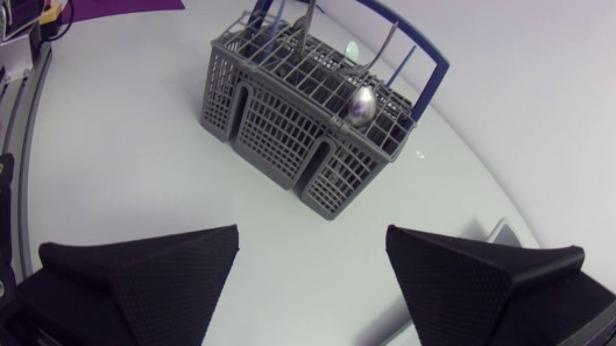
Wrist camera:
For this image, determine the depth of the spot at [240, 168]. Answer in a sentence.
The spot at [240, 168] is at a depth of 30.6 cm.
Looking at this photo, what's the depth of the spot at [363, 153]? Answer in a sentence.
The spot at [363, 153] sits 22.8 cm from the camera.
Could you estimate how far the spot at [481, 105] is from the camera? Answer in a sentence.
Judging by eye, the spot at [481, 105] is 58.8 cm from the camera.
If you stretched a string from the spot at [522, 139] straight to the spot at [487, 86], how long would it be? Answer in a sentence.
The spot at [522, 139] and the spot at [487, 86] sit about 16.9 cm from each other.
What distance separates the spot at [522, 139] from the camera? Answer in a sentence.
In camera coordinates, the spot at [522, 139] has a depth of 51.9 cm.
